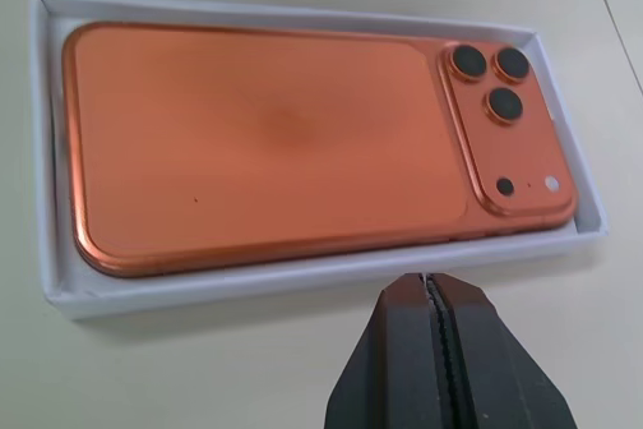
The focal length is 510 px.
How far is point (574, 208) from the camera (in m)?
0.20
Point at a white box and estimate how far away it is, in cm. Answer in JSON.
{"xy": [74, 287], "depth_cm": 13.7}
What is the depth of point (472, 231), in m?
0.18
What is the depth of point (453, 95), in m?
0.20
